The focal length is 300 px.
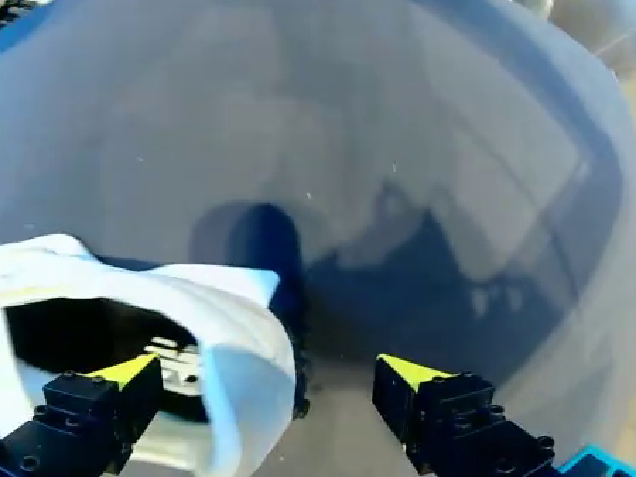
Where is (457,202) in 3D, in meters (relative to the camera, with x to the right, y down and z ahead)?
(0.104, -0.027, 0.204)

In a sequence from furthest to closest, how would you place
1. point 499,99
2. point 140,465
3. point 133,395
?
1. point 499,99
2. point 140,465
3. point 133,395

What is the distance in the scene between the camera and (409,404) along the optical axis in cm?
8.0

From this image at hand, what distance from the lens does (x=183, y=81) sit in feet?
0.594

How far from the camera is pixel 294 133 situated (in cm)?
19.0

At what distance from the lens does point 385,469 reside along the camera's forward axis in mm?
185

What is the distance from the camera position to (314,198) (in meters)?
0.189

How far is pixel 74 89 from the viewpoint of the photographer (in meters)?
0.167

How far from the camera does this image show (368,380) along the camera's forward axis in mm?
187

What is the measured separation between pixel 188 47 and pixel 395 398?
25.7 centimetres

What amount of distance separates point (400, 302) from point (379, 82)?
0.160 metres

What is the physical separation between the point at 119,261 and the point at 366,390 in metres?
0.192

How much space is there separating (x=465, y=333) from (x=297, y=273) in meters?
0.136

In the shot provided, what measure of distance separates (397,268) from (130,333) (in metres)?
0.176

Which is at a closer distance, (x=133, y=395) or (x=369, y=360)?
(x=133, y=395)

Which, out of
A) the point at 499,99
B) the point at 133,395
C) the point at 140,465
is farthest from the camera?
the point at 499,99

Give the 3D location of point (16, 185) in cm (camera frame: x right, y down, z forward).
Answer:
(-25.6, -5.0, 15.5)

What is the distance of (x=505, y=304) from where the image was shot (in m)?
0.206

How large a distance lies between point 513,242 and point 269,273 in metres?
0.198

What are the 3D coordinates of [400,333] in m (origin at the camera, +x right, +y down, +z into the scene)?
(0.058, 0.064, 0.192)

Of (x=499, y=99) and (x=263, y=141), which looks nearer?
(x=263, y=141)

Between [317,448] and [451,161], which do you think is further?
[451,161]

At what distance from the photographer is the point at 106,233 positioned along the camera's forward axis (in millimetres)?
168
